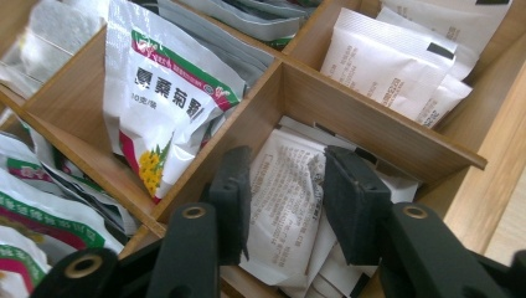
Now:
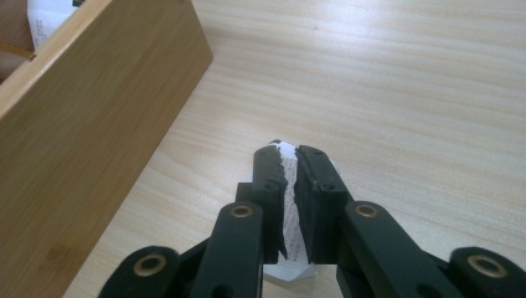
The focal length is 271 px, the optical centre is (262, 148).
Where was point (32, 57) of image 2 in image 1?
[483, 163]
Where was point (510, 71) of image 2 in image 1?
out of view
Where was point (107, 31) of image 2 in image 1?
out of view
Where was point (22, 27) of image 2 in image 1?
[323, 49]
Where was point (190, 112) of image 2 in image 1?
hidden
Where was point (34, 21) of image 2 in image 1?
[342, 45]
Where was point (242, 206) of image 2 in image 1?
on the gripper
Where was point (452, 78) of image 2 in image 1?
out of view
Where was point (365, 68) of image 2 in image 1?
out of view
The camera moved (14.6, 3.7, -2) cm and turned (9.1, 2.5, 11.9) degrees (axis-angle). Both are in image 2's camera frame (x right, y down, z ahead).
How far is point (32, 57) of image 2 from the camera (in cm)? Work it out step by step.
Match in image 1: (483, 163)
Lens distortion: small
With the camera's turn undone = (483, 163) rotated by (-9.1, -2.5, -11.9) degrees = (468, 161)
Parallax in x = 468 − 32 = 436 px
Pixels from centre = 468 − 262 = 206 px
Depth = (focal length × move right − pixels from centre × move ahead) ÷ parallax = (271 × 14.6 − 206 × (-2)) ÷ 436 = (3956.6 − (-412)) ÷ 436 = 4368.6 ÷ 436 = 10.0 cm
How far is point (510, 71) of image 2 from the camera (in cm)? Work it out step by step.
Match in image 1: out of view, so can't triangulate
Depth by eye ≈ 15.4 cm
